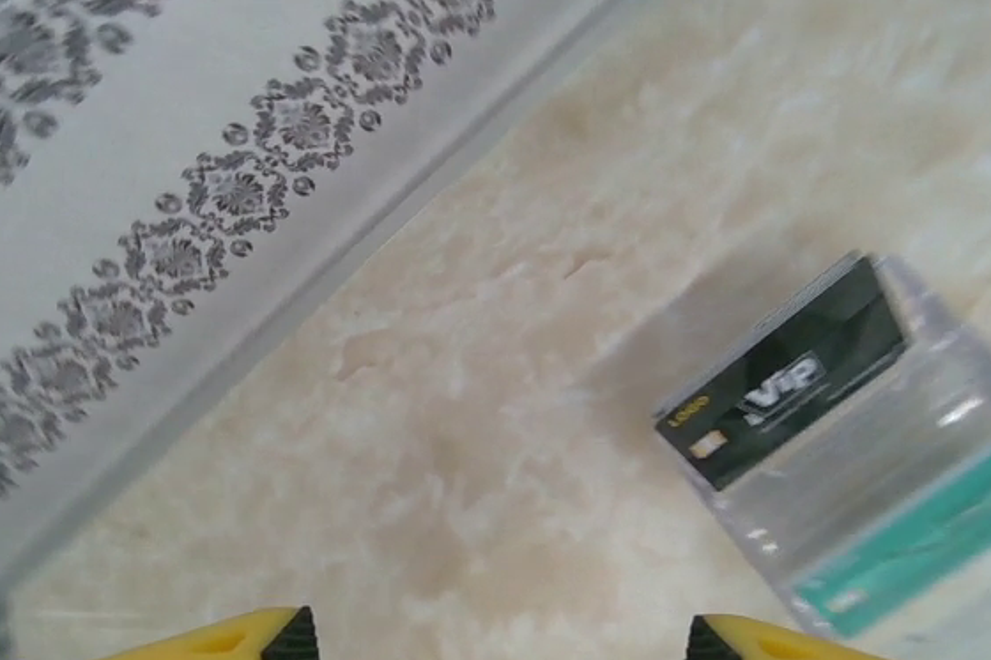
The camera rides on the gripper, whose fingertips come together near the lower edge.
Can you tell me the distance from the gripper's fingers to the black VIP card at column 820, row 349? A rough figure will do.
8 in

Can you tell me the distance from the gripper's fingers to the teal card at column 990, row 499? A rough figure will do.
8 in

